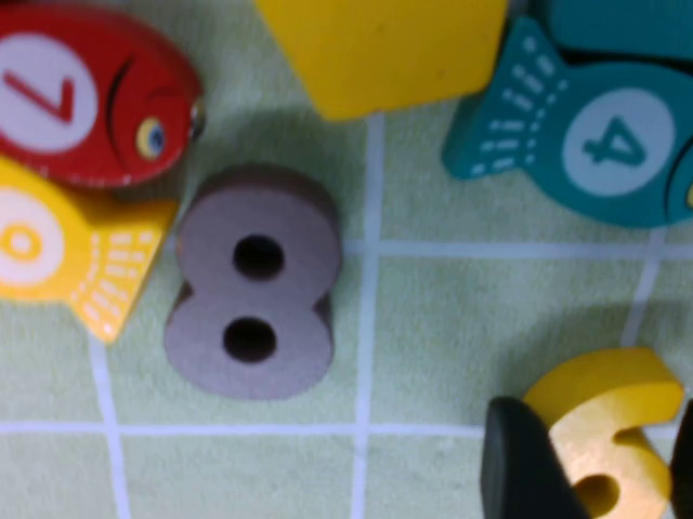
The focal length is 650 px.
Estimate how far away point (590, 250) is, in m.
0.110
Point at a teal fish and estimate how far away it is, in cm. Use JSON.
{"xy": [596, 142], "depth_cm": 9.1}
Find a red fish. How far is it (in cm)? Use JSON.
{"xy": [88, 91], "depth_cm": 8.6}
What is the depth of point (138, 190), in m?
0.103
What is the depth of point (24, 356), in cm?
11.5
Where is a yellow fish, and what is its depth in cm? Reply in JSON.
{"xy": [54, 254], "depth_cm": 9.5}
